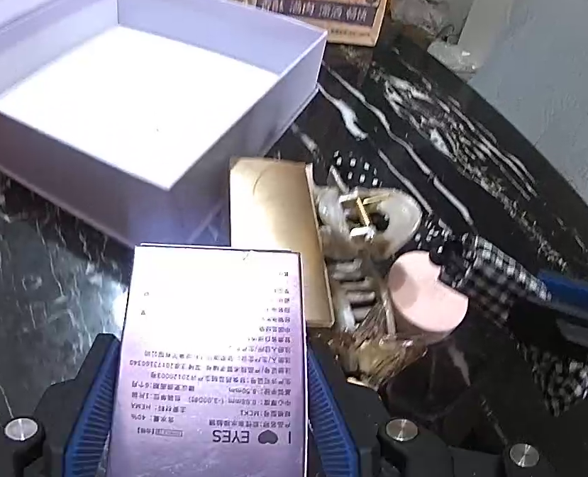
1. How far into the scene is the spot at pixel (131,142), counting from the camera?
11 in
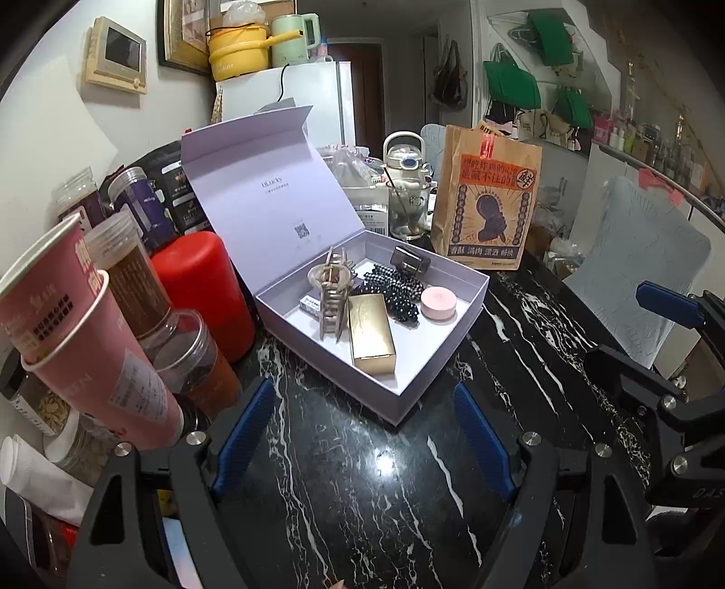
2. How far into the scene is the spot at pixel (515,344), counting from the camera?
13 in
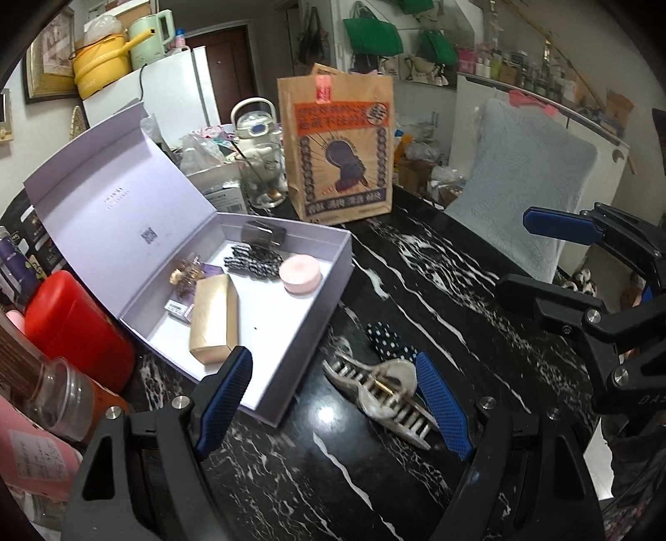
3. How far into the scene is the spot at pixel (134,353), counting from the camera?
10 in
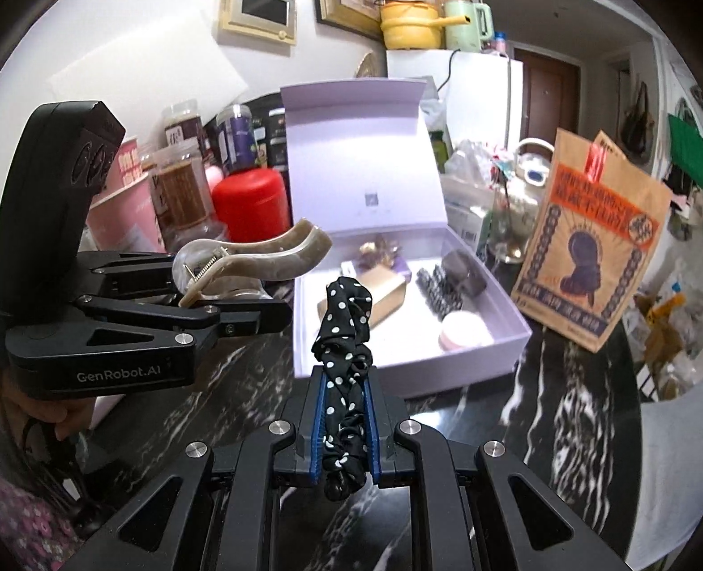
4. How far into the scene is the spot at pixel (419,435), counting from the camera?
3 in
